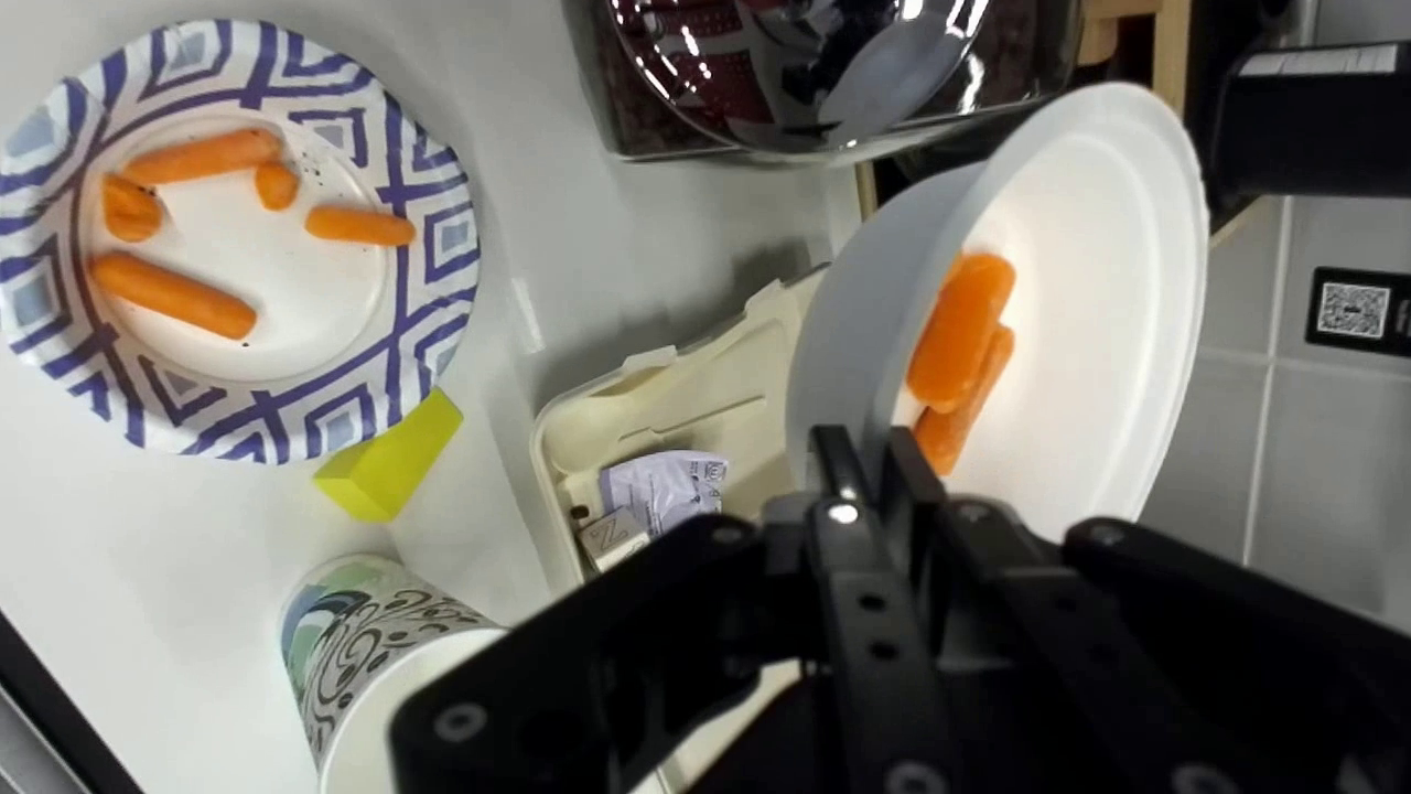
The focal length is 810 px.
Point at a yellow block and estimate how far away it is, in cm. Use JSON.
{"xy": [369, 478], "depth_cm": 33.9}
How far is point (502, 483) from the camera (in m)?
0.407
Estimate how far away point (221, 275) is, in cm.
30.2
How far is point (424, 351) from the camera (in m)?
0.329
